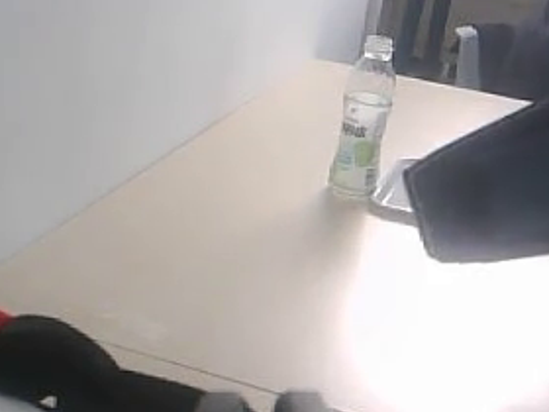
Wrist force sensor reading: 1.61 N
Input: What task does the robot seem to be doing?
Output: Possibly reaching for the bottle
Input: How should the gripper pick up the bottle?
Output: Grip it gently around the middle and keep it upright, since it looks open and has liquid inside.
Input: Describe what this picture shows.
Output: A clear plastic bottle of pale liquid stands on a light tabletop beside a partly hidden silver-edged object, with dark shapes at the edges of the view and a bright glare at the lower right.
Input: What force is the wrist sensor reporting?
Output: 1.61 N
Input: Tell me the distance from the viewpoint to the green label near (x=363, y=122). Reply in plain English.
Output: 0.89m or so.
